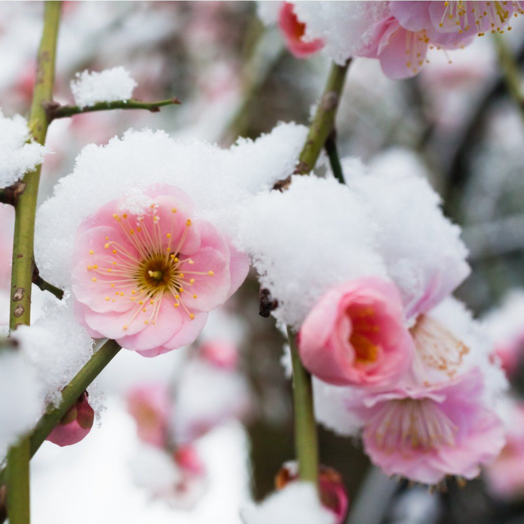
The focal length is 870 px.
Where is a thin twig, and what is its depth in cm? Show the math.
Position in the image: (104, 106)
Endpoints: (46, 111), (180, 101)
Size in pixels = √((180 - 46)² + (111 - 101)²) = 134 px
Real size ≈ 2.3 cm
Distance = focal length · real size / size in pixels = 870 · 2.3 / 134 = 14.9 cm
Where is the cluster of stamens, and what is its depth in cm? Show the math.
Position in the image: (147, 268)
Endpoints: (113, 215), (194, 317)
Size in pixels = √((194 - 113)² + (317 - 215)²) = 130 px
Real size ≈ 2.0 cm
Distance = focal length · real size / size in pixels = 870 · 2.0 / 130 = 13.4 cm
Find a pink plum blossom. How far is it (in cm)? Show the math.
Position in the image: (151, 271)
Endpoints: (74, 296), (233, 246)
Size in pixels = √((233 - 74)² + (296 - 246)²) = 167 px
Real size ≈ 2.5 cm
Distance = focal length · real size / size in pixels = 870 · 2.5 / 167 = 13.0 cm
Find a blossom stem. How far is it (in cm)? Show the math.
Position in the image: (303, 417)
Endpoints: (289, 329), (311, 482)
Size in pixels = √((311 - 289)² + (482 - 329)²) = 155 px
Real size ≈ 2.0 cm
Distance = focal length · real size / size in pixels = 870 · 2.0 / 155 = 11.2 cm
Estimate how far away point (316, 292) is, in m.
0.12
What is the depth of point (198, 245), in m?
0.13
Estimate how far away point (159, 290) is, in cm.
13.5
